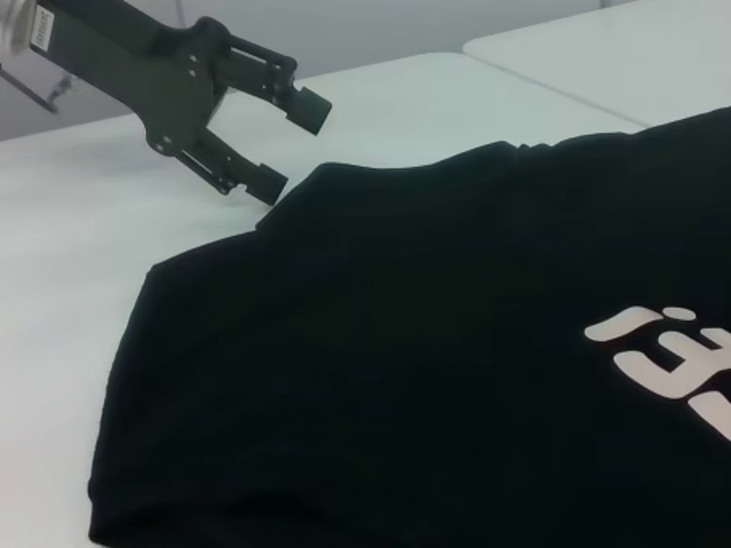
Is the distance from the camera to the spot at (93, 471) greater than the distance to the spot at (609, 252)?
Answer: no
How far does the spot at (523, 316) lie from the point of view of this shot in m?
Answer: 0.426
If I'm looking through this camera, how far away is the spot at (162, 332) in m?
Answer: 0.438
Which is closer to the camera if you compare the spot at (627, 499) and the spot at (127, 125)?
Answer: spot at (627, 499)
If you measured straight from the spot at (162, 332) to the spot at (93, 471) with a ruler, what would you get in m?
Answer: 0.094
